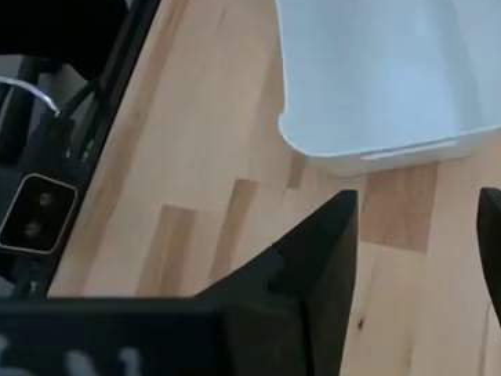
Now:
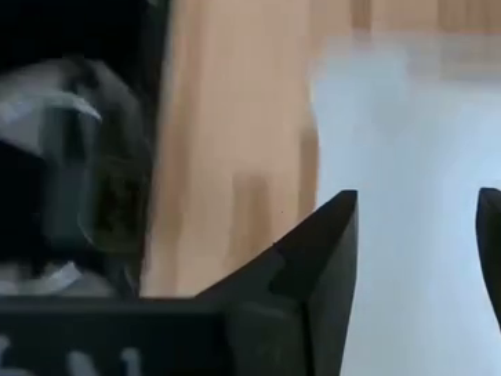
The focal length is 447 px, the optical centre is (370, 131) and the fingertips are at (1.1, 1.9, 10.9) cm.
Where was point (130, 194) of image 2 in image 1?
[57, 204]
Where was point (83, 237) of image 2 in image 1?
out of view
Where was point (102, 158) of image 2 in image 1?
[38, 166]
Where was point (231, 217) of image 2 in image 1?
[151, 246]
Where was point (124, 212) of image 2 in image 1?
[47, 222]
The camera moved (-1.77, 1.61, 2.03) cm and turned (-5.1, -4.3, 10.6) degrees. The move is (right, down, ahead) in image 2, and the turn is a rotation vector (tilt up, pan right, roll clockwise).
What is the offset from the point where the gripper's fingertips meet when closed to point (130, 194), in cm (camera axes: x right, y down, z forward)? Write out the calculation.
In image 1: (57, 204)
Lens distortion: small, but there's too little parallax to triangulate reliably
Depth ~ 28.3 cm
Right of the camera = (x - centre x) * depth / focal length = (130 - 370) * 28.3 / 447 = -15.2 cm
Down from the camera = (y - centre y) * depth / focal length = (194 - 131) * 28.3 / 447 = 4.0 cm
Offset = (right, down, depth) - fingertips = (-15.2, 4.0, 28.3) - (1.1, 1.9, 10.9) = (-16.3, 2.1, 17.4) cm
Between the fingers? no
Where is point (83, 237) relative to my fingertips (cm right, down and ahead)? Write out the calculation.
In image 1: out of view, so can't triangulate
Depth ~ 25.4 cm
Right of the camera ~ -16.5 cm
Down from the camera ~ 6.0 cm
Offset = (right, down, depth) - fingertips = (-16.5, 6.0, 25.4) - (1.1, 1.9, 10.9) = (-17.6, 4.1, 14.5) cm
Between the fingers? no
